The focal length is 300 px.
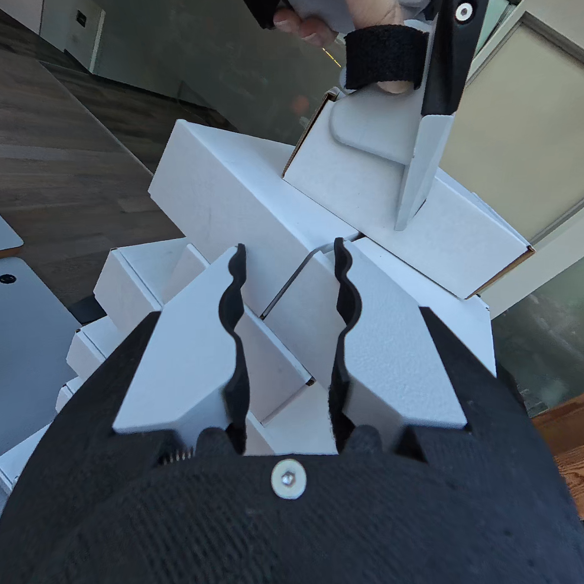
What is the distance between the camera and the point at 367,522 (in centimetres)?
4.8

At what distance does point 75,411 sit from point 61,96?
4211 millimetres

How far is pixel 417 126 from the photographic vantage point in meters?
0.144

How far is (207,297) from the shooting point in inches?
3.89

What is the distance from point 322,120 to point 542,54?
217.9 cm

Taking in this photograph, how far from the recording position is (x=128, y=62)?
372.1cm

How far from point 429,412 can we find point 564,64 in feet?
7.530

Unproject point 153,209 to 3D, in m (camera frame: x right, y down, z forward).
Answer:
(-1.203, -0.731, 2.557)

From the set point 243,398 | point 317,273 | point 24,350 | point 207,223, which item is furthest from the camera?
point 24,350

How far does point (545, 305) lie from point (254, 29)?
2752 millimetres

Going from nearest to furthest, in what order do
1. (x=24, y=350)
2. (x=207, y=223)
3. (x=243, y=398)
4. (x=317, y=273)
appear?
1. (x=243, y=398)
2. (x=317, y=273)
3. (x=207, y=223)
4. (x=24, y=350)

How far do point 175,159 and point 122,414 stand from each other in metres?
0.143

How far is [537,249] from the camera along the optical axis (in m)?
1.709

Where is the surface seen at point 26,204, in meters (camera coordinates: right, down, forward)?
(-1.686, -0.567, 1.878)

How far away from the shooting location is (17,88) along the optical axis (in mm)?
2614

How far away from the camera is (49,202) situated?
1991 millimetres

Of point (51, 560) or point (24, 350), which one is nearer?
point (51, 560)

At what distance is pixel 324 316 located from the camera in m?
0.143

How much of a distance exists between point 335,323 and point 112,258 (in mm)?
175

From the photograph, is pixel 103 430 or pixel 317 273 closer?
pixel 103 430

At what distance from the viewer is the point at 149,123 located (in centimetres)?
363.4

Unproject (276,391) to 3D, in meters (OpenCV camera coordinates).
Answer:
(-0.008, 0.054, 0.171)
